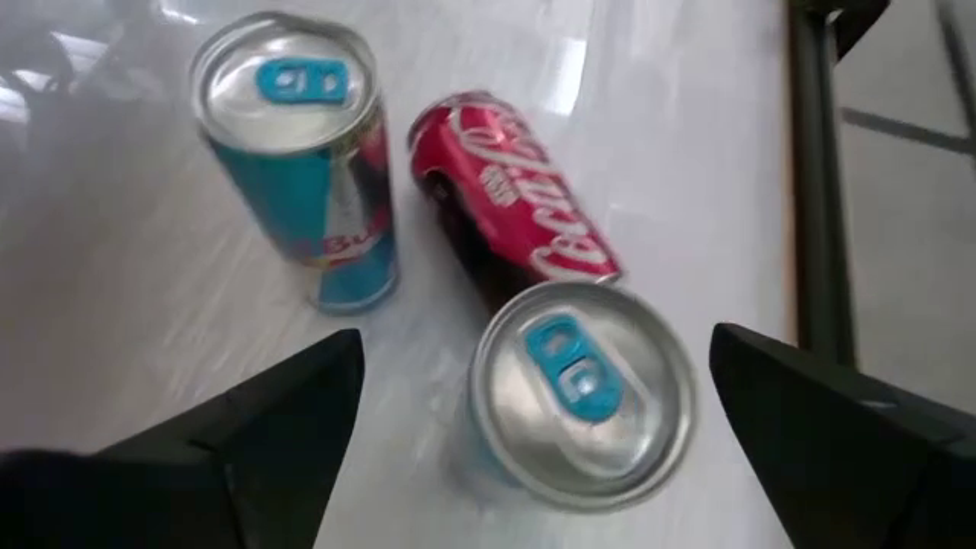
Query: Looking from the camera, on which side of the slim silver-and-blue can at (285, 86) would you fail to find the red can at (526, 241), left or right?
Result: left
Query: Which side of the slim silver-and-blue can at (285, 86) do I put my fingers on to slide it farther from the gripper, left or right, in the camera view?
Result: right
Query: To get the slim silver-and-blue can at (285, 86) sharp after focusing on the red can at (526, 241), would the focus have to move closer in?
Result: yes
